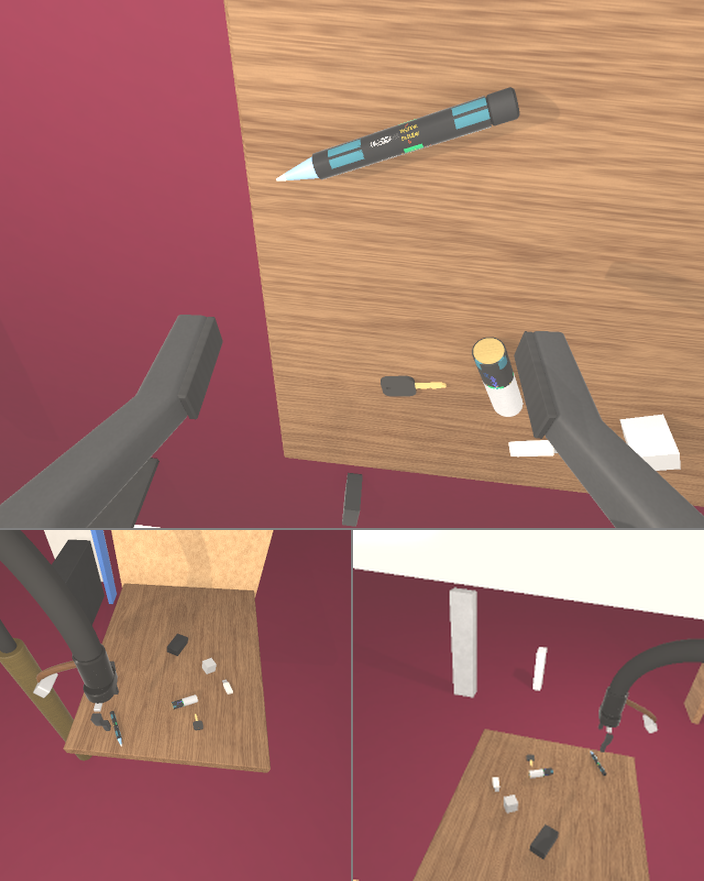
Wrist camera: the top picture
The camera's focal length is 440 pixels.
Need the left-right offset of the cube wrt the fingertips. Right 8.3 in.
The marker, the USB stick: which is nearer to the fingertips? The marker.
Are my fingertips within 10 in of the battery? True or false? True.
